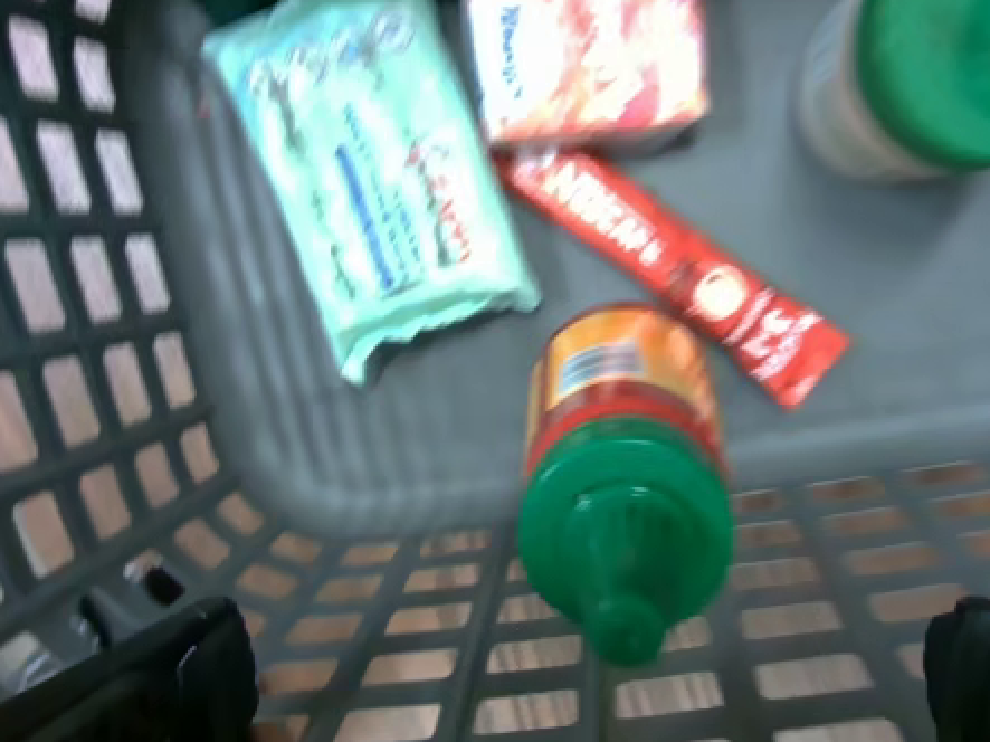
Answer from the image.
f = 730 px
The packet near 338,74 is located 21.0 cm from the end effector's fingertips.
